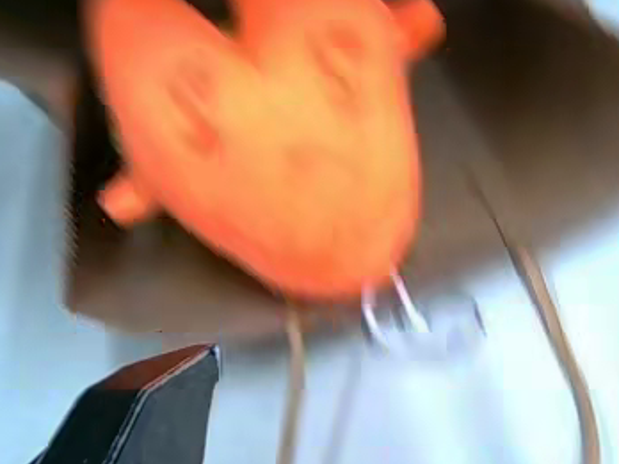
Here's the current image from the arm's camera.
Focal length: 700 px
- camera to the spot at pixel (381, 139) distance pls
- 17.2 cm
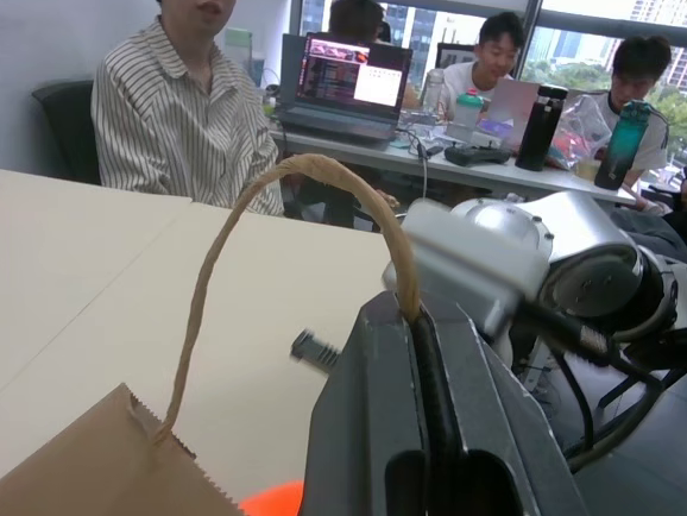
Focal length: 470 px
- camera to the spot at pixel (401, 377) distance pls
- 6.5 cm
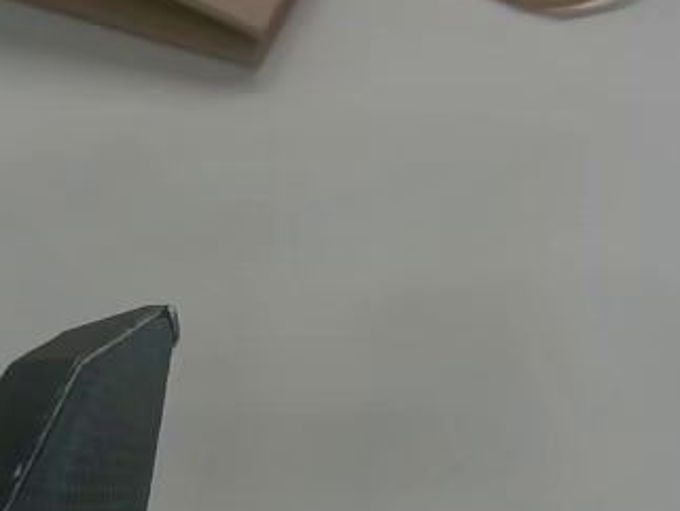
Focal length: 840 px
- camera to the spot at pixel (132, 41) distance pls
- 21.0 cm
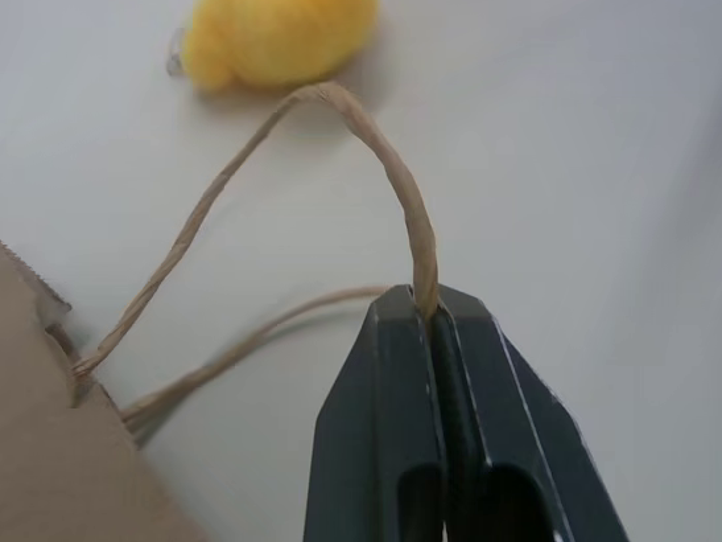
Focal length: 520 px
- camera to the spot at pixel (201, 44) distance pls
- 21.5 cm
